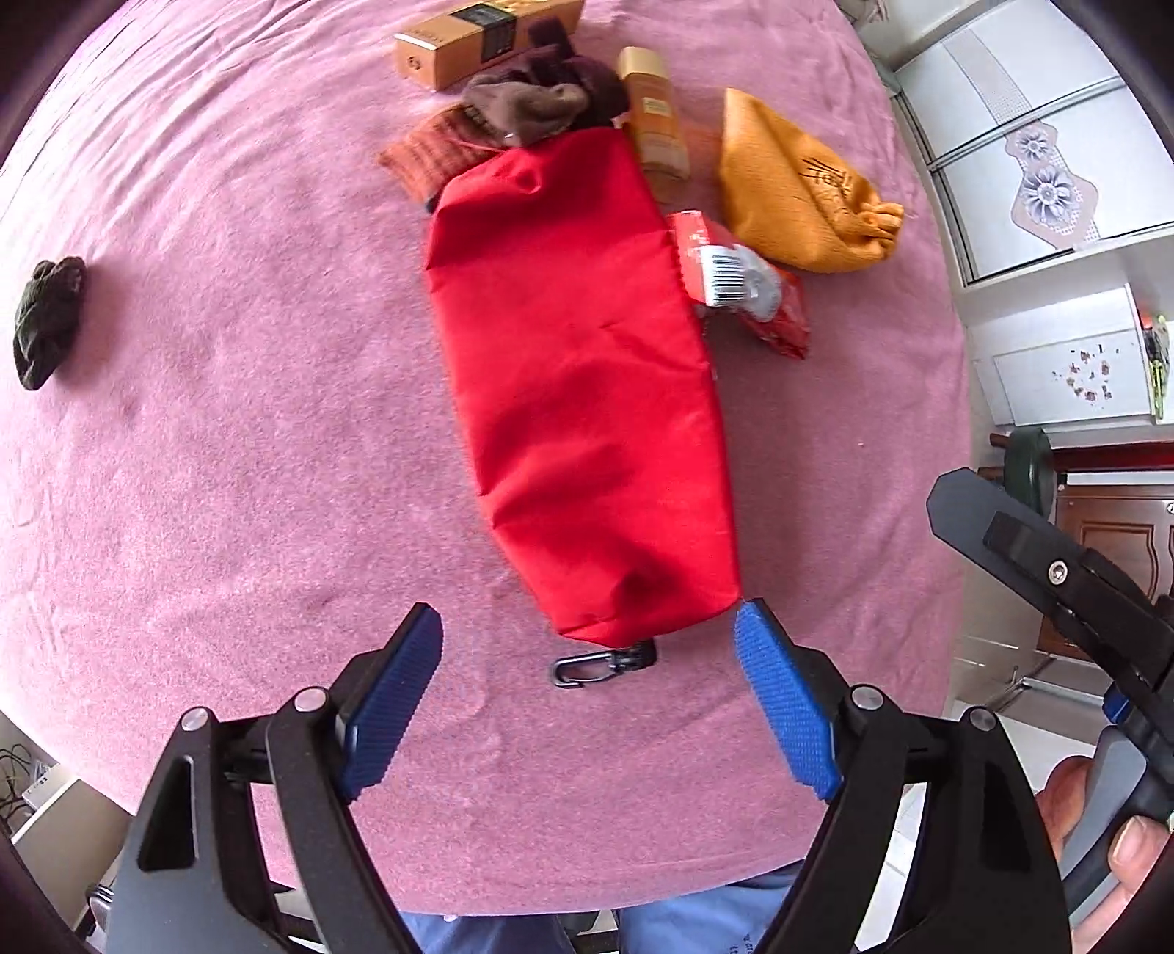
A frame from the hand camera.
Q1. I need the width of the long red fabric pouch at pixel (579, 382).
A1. approximately 93 millimetres

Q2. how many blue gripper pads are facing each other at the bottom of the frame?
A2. two

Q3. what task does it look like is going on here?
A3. probably sorting or bagging small items on a bed with hand-held grippers

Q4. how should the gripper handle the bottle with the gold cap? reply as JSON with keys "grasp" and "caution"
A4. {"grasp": "close the jaws across the sides of the bottle body", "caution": "use gentle force, it may be breakable, and avoid pulling on the cap"}

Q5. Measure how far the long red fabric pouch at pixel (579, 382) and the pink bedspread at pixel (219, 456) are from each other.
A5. approximately 157 millimetres

